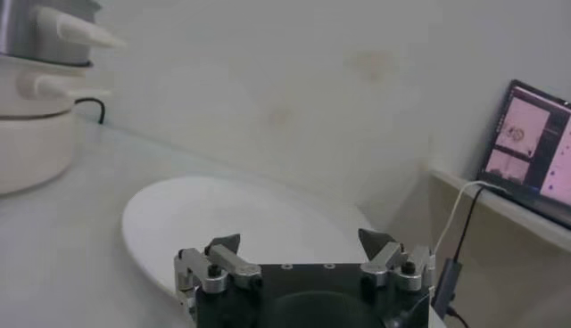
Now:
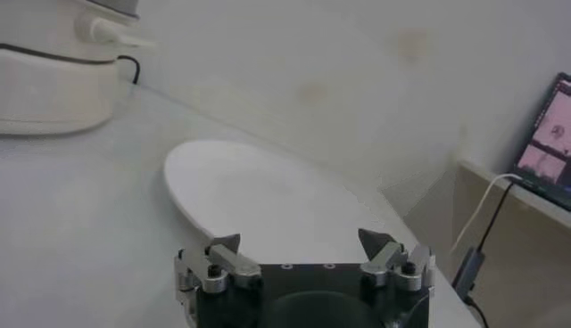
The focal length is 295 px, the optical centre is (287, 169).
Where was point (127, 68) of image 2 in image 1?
[90, 109]
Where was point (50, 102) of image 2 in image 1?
out of view
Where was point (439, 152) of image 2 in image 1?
[410, 164]
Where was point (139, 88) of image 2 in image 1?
[105, 128]
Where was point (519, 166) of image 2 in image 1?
[487, 170]
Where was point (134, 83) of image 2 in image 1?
[100, 123]
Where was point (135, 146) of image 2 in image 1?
[96, 194]
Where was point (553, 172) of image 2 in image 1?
[519, 173]
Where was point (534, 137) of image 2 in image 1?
[498, 142]
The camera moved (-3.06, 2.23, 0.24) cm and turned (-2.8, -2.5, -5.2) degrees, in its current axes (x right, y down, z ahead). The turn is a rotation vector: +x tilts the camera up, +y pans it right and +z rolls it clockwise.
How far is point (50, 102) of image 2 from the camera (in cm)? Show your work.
Match in image 1: out of view, so can't triangulate
Depth by eye ≈ 29.6 cm
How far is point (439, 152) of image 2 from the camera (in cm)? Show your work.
Match in image 1: (410, 164)
Lens distortion: small
Without the rotation = (410, 164) rotated by (2.8, 2.5, 5.2) degrees = (426, 161)
Shift in x = 426 - 439 = -13 px
Pixels from centre = 426 - 287 = 139 px
Depth = (focal length * move right - pixels from centre * move ahead) / shift = (295 * (-3.06) - 139 * 0.24) / (-13) = (-902.7 - 33.36) / (-13) = -936.06 / (-13) = 72.0 cm
